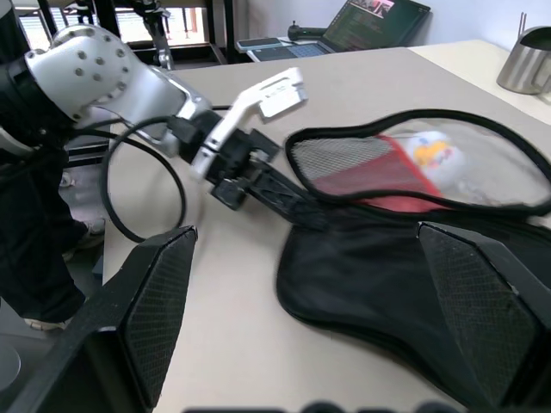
The camera's distance to point column 175, row 313 comes out to 8 cm.
Of the two, point column 34, row 289 and point column 250, row 217, the farther is point column 34, row 289.
Between point column 321, row 364 and point column 358, row 26, the nearer to the camera turns out to be point column 321, row 364.
The distance separating point column 250, row 217 and point column 321, row 364 is roughly 15 cm.
The distance from point column 175, row 313 to point column 34, row 289 is 97 cm.
The camera sees point column 209, row 160 at a depth of 26 cm.
As the crow flies, point column 280, row 103 to point column 358, row 26 is 85 cm.
The distance from the camera to point column 280, row 103 is 26 cm.
